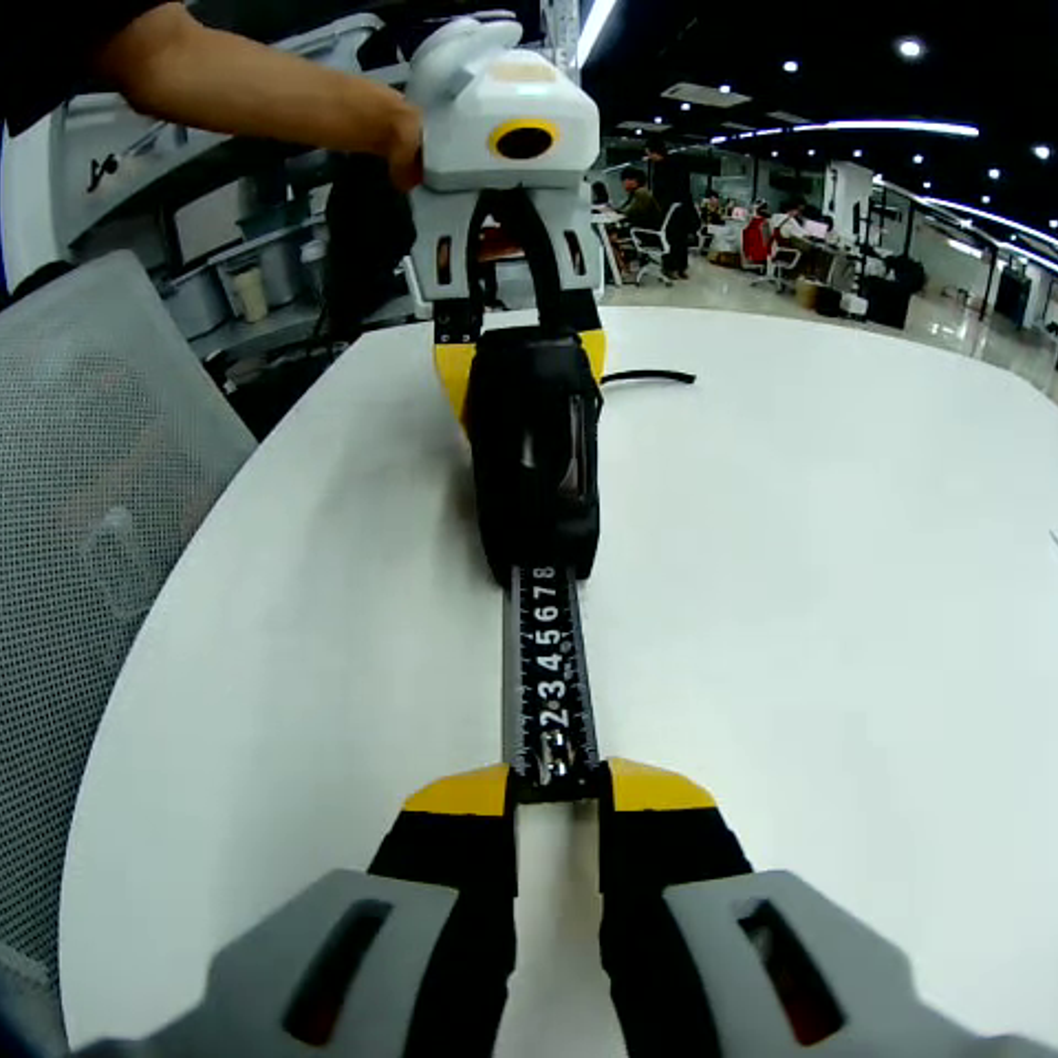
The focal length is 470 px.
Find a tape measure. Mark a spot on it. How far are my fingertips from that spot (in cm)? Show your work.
Where the fingertips would meet: pixel (578, 758), depth: about 12.5 cm
Tape measure: pixel (552, 750), depth: about 11.7 cm
Ahead = object depth - fingertip depth = 11.7 - 12.5 = -0.8 cm
Right of the fingertips: about -0.7 cm
Down from the fingertips: about -0.7 cm
Total distance = sqrt(ahead^2 + right^2 + down^2) = sqrt((-0.8)^2 + (-0.7)^2 + (-0.7)^2) = 1.3 cm
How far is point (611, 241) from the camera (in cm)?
347.5
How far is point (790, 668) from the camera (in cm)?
15.2
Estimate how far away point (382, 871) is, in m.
0.06
